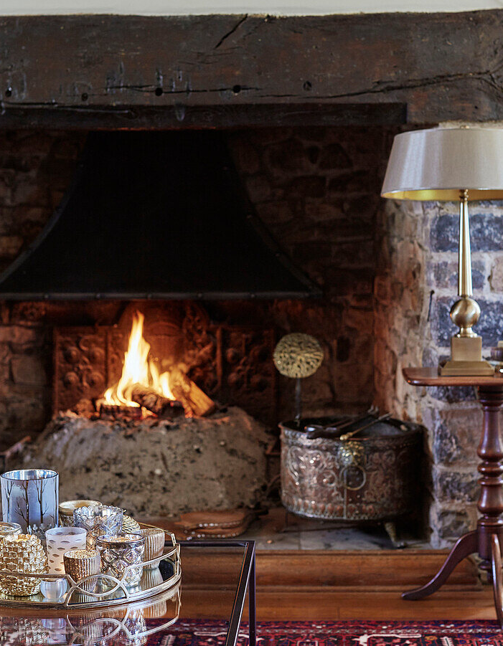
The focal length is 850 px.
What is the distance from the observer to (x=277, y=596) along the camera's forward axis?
9.59 feet

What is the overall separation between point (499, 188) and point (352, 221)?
67.7 inches

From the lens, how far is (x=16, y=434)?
4336 mm

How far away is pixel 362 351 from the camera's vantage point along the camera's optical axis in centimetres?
426

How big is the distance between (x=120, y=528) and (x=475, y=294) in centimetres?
175

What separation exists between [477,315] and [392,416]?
3.79ft

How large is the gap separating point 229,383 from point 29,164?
1494 millimetres

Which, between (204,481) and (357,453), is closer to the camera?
(357,453)

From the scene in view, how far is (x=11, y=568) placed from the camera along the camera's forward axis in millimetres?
1581

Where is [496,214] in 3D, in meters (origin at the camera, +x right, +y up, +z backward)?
(0.87, 0.39, -3.03)

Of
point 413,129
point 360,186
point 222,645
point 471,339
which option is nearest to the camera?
point 222,645

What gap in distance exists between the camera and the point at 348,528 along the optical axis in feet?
11.6

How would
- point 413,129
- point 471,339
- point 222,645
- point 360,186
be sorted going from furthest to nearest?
1. point 360,186
2. point 413,129
3. point 471,339
4. point 222,645

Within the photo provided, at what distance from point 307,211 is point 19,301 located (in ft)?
5.02

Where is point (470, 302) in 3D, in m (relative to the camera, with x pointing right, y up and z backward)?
(0.70, 0.06, -2.73)

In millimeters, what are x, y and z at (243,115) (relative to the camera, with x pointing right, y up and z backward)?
(-29, 755, -3069)

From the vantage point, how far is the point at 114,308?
14.0 feet

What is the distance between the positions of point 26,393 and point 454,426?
7.46 feet

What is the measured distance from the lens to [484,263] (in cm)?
304

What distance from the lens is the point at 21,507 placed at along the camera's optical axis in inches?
68.4

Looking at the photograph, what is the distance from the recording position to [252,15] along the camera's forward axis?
297 centimetres

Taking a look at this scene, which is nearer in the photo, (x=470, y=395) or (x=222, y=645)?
(x=222, y=645)

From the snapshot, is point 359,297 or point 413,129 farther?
point 359,297
